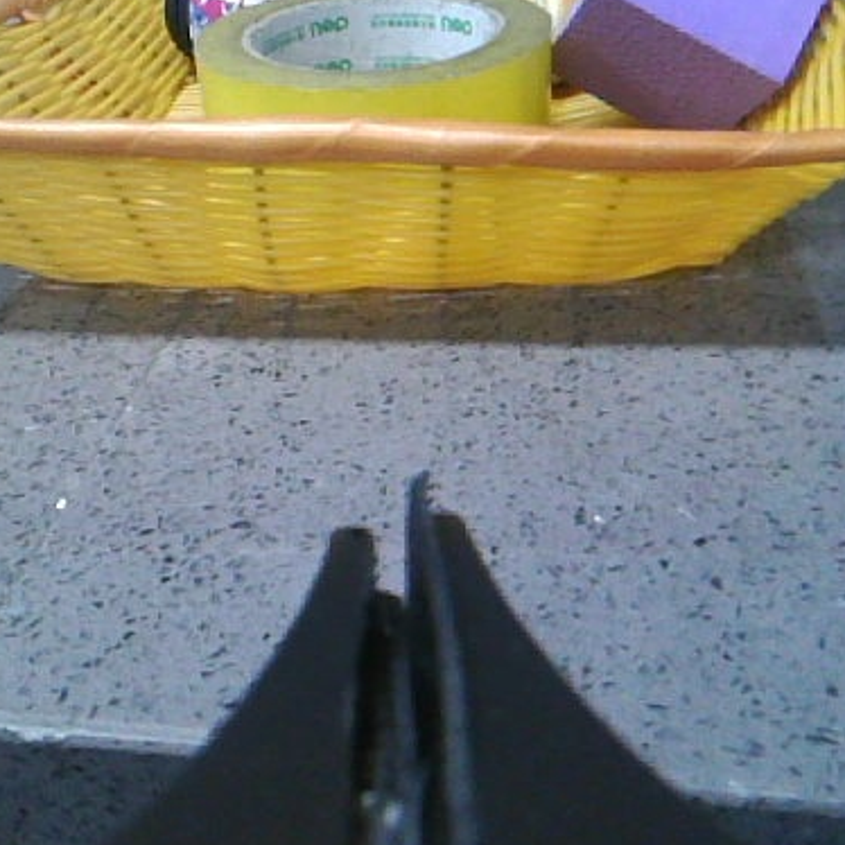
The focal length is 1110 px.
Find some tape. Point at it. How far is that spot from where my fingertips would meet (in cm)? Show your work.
Where the fingertips would meet: at (407, 608), depth ≈ 11.7 cm
Tape: at (376, 53), depth ≈ 39.1 cm
Forward = object depth − fingertip depth = 39.1 − 11.7 = 27.4 cm
Right of the fingertips ≈ -0.4 cm
Down from the fingertips ≈ -12.0 cm
Straight-line distance = √(forward² + right² + down²) = √(27.4² + (-0.4)² + (-12.0)²) = 29.9 cm
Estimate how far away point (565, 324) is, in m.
0.295
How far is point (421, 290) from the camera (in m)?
0.315
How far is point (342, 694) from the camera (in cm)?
8.1
